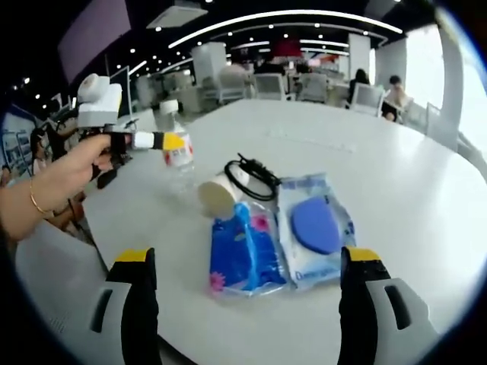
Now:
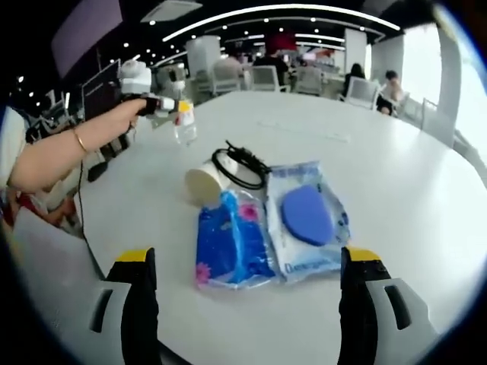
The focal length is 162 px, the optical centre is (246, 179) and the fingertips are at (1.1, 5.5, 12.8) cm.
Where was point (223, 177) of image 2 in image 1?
[236, 189]
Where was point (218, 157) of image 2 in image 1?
[230, 169]
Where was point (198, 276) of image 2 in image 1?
[213, 284]
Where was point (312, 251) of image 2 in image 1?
[320, 259]
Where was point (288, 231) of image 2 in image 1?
[297, 241]
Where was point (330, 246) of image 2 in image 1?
[337, 255]
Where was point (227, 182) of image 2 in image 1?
[239, 193]
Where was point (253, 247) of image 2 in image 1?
[265, 256]
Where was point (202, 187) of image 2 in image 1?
[216, 199]
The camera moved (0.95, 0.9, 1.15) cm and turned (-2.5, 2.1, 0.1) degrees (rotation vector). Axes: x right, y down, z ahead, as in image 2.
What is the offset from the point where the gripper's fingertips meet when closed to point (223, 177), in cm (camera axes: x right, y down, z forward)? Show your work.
Match in image 1: (236, 189)
Lens distortion: small
With the camera's turn undone = (236, 189) rotated by (2.5, -2.1, -0.1) degrees = (230, 182)
Parallax in x = 230 - 223 = 7 px, too small to triangulate
Depth by eye ≈ 24.5 cm
Right of the camera = (x - centre x) × depth / focal length = (223 - 246) × 24.5 / 162 = -3.5 cm
Down from the camera = (y - centre y) × depth / focal length = (177 - 179) × 24.5 / 162 = -0.3 cm
Offset = (right, down, depth) - fingertips = (-3.5, -0.3, 24.5) - (1.1, 5.5, 12.8) = (-4.6, -5.8, 11.7) cm
If I closed now, would that point be between the fingertips? no
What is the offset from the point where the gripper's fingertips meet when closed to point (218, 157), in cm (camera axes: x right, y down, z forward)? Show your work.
Match in image 1: (230, 169)
Lens distortion: small
With the camera's turn undone = (230, 169) rotated by (2.5, -2.1, -0.1) degrees = (224, 162)
Parallax in x = 224 - 218 = 6 px, too small to triangulate
Depth by eye ≈ 26.9 cm
Right of the camera ≈ -4.8 cm
Down from the camera ≈ -3.7 cm
Offset = (right, down, depth) - fingertips = (-4.8, -3.7, 26.9) - (1.1, 5.5, 12.8) = (-5.9, -9.2, 14.1) cm
If I closed now, would that point be between the fingertips? no
